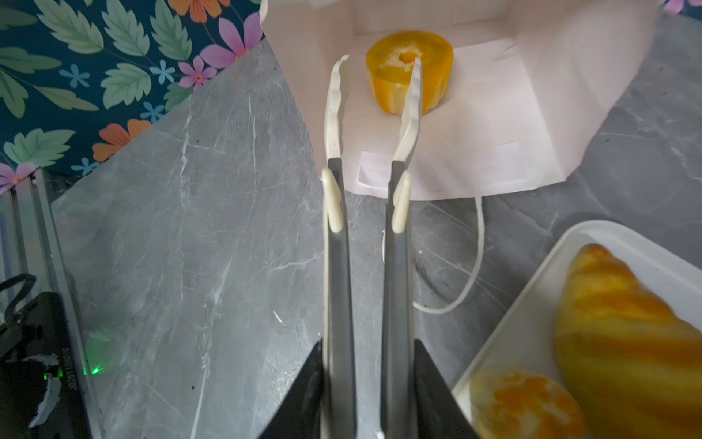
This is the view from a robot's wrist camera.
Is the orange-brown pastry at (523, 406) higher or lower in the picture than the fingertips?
lower
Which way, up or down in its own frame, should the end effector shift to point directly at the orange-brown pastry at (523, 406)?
down
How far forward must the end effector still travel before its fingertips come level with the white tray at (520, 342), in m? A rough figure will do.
0.06m
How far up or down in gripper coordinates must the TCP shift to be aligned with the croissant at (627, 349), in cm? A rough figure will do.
down: 4cm
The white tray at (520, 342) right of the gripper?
yes
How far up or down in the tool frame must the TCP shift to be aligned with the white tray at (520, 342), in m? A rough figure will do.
down: 0.08m
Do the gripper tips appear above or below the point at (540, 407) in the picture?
above
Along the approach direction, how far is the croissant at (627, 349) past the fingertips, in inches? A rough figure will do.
1in
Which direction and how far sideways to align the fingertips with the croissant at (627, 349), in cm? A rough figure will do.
right: 15cm
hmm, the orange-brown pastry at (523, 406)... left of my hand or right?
right
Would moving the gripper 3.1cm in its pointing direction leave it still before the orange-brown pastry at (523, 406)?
no
